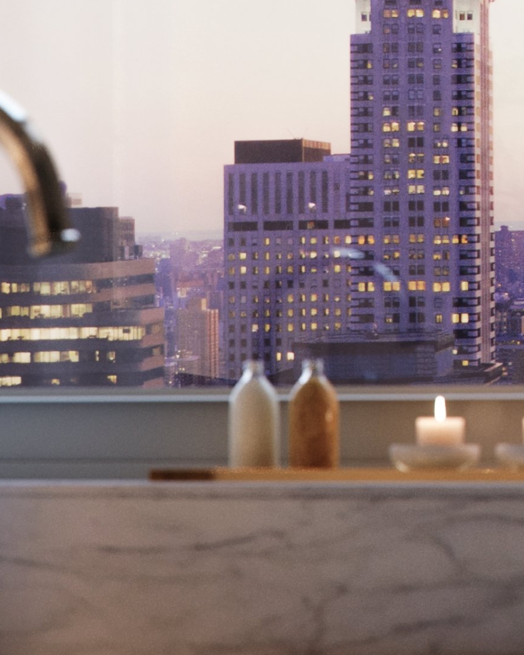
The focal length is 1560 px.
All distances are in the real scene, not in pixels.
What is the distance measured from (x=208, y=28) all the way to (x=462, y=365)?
72 cm

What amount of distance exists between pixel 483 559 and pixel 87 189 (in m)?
0.92

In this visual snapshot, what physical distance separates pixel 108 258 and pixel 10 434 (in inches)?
13.3

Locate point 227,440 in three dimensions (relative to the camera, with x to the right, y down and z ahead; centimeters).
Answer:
(-6, 19, 262)

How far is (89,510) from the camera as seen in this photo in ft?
7.79

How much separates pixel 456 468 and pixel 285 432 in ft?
1.07

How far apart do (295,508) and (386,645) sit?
233 millimetres

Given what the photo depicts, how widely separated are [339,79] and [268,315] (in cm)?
42

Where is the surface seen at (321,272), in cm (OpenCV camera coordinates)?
(10, -9, 264)

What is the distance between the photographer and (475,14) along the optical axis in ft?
8.44

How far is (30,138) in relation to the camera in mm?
1318

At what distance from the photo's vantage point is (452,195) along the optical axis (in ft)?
8.49

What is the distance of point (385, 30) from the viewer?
8.58ft

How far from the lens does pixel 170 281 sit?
2661mm

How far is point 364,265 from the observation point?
263 cm

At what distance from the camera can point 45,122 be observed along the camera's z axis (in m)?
2.63

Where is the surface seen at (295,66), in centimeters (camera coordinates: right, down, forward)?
(6, -45, 264)

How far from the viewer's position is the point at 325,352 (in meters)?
2.63
